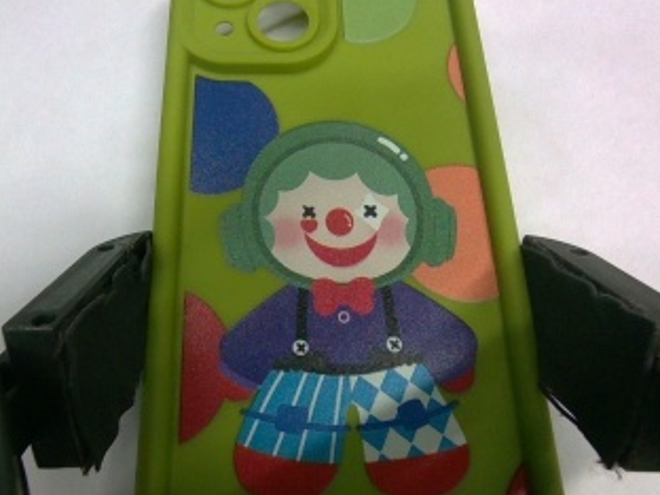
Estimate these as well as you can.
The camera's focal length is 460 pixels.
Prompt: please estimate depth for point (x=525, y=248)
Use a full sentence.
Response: In this image, the depth of point (x=525, y=248) is roughly 8.7 cm.

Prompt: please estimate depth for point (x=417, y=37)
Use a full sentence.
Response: In this image, the depth of point (x=417, y=37) is roughly 10.5 cm.

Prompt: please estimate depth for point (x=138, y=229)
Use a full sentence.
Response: In this image, the depth of point (x=138, y=229) is roughly 10.4 cm.

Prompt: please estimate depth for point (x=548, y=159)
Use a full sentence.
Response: In this image, the depth of point (x=548, y=159) is roughly 11.9 cm.

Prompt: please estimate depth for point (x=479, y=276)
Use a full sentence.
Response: In this image, the depth of point (x=479, y=276) is roughly 8.8 cm.

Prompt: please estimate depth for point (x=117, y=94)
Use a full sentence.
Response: In this image, the depth of point (x=117, y=94) is roughly 11.5 cm.

